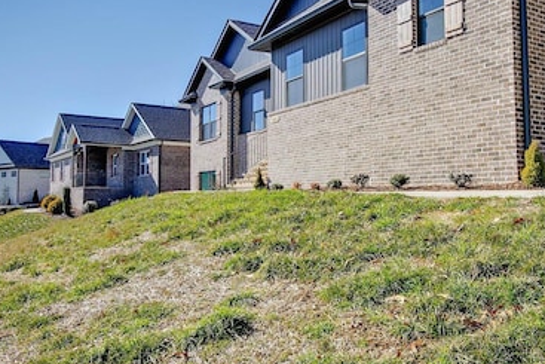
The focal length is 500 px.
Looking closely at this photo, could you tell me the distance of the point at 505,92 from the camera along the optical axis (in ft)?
26.7

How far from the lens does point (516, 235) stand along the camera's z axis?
4664 millimetres

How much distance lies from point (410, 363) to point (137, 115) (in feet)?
91.3

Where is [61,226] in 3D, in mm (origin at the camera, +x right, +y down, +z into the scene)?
(-5450, 1130, 13153)

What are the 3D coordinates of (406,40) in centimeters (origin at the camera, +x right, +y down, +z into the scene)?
(284, -300, 1026)

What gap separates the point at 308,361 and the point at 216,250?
334 centimetres

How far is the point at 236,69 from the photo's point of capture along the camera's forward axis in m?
21.0

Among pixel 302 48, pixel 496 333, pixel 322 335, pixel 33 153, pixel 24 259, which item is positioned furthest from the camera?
pixel 33 153

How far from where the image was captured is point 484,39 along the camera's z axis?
8554 mm

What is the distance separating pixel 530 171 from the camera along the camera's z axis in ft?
24.8

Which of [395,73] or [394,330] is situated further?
[395,73]

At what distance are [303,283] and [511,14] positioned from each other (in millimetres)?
6130

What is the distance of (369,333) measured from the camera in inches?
150

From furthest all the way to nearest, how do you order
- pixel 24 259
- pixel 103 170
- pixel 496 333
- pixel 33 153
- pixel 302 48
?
pixel 33 153, pixel 103 170, pixel 302 48, pixel 24 259, pixel 496 333

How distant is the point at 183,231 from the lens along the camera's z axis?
26.9ft

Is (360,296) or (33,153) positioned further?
(33,153)

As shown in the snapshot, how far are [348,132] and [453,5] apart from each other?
393cm

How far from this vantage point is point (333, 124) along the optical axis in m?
12.6

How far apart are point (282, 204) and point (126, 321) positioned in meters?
3.65

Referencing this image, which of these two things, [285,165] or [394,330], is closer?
[394,330]

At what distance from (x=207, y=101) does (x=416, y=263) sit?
19166 mm

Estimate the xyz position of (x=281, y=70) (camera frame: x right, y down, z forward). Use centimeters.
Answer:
(29, -353, 1545)

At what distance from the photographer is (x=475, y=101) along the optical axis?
28.5 ft
